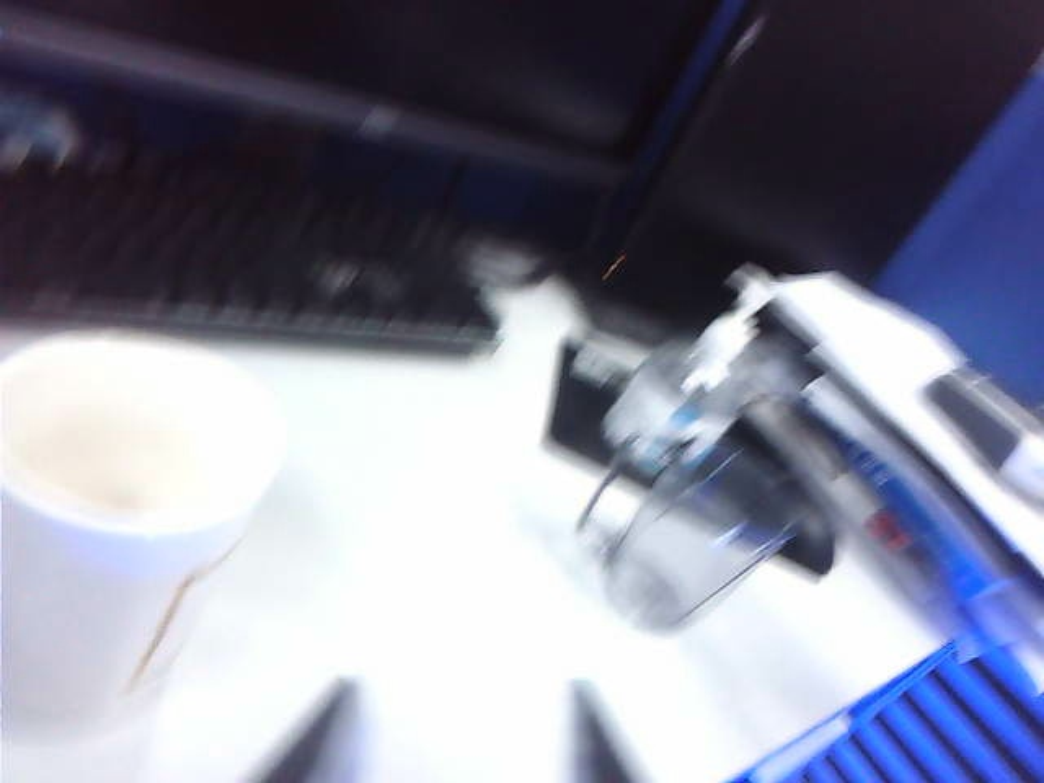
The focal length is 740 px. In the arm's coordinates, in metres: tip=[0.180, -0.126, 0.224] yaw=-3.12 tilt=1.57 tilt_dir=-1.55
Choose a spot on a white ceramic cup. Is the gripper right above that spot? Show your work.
White ceramic cup: at (113, 524)
Spot straight below the gripper: below the image
Offset right in the image ≈ -0.076 m
Offset up in the image ≈ 0.090 m
Image right, in the arm's axes = (cos(yaw), sin(yaw)) = (cos(-3.12), sin(-3.12)) = (-1.000, -0.022)
Image up, in the arm's axes = (-sin(yaw), cos(yaw)) = (0.022, -1.000)
Move = offset right × image right + offset up × image up = -0.076 × (-1.000, -0.022) + 0.090 × (0.022, -1.000) = (0.078, -0.088) m
New position = tip + move = (0.180, -0.126) + (0.078, -0.088) = (0.258, -0.214) m
Distance to move = √(0.078² + (-0.088)²) = 0.118 m
Lined up (within 0.02 m)? 0.118 ≥ 0.02, so no
